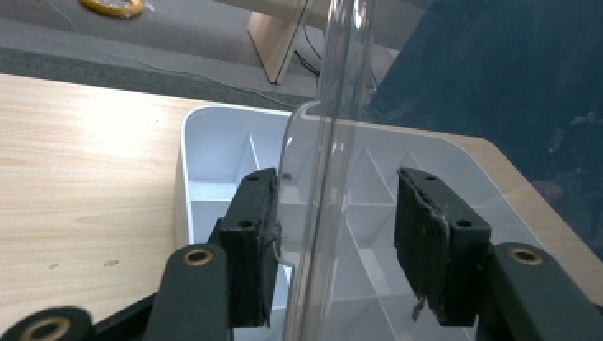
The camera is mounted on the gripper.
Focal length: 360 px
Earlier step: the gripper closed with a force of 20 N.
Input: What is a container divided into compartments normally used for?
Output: It is normally used for sorting and storing small items separately.
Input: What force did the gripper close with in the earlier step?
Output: The gripper closed with a force of 20 N.
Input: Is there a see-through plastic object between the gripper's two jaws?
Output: Yes, there is.
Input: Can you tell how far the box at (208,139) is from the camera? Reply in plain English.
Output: Approximately 29.7 cm.
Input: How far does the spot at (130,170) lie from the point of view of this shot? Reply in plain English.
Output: The camera is 30.9 cm from the spot at (130,170).
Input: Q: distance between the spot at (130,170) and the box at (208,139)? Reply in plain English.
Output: Roughly 7.5 cm.
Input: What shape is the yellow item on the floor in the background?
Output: A ring
